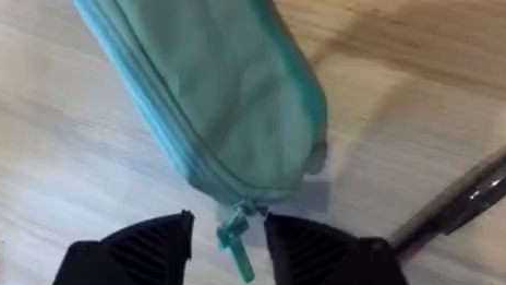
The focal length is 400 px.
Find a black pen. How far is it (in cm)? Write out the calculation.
Position in the image: (466, 202)
Endpoints: (448, 185), (473, 218)
Size in the image = sqrt((473 - 448)^2 + (218 - 185)^2) = 41 px
Physical size: about 2.1 cm
Distance from the camera = focal length * physical size / size in the image = 400 * 2.1 / 41 = 20.5 cm
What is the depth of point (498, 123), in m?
0.205
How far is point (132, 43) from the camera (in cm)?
15.7
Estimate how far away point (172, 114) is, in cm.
16.2
